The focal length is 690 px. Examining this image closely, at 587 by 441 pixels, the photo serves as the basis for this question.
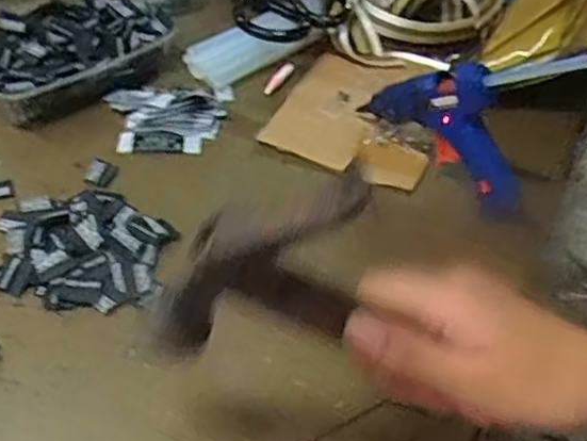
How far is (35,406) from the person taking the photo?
0.371 m

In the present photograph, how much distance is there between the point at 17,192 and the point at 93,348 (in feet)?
0.523

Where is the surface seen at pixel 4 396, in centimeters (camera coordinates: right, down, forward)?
(-16.1, 9.8, 37.3)

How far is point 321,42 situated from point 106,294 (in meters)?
0.313

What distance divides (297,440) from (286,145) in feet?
0.802

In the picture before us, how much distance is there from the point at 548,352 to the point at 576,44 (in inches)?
14.21

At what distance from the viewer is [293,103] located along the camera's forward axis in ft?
1.929

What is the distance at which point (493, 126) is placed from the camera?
0.673m

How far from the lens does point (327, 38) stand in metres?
0.620

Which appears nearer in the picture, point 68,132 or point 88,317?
point 88,317

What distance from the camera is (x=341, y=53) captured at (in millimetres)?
631

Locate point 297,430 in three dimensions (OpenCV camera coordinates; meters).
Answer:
(0.002, 0.118, 0.380)

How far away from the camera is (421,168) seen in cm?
53.5

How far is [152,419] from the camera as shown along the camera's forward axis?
0.372m

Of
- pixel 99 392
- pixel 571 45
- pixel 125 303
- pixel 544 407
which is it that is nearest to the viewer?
pixel 544 407

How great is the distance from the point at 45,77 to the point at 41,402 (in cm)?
27.6

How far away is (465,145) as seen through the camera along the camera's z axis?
19.67 inches

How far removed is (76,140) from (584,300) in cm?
48.8

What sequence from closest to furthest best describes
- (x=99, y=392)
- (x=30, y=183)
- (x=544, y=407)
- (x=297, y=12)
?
(x=544, y=407) < (x=99, y=392) < (x=30, y=183) < (x=297, y=12)

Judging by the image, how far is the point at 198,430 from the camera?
0.369 meters

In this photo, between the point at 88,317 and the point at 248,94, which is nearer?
the point at 88,317

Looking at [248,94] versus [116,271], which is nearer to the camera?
[116,271]

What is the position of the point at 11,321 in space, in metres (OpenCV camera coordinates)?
(-0.171, 0.061, 0.407)
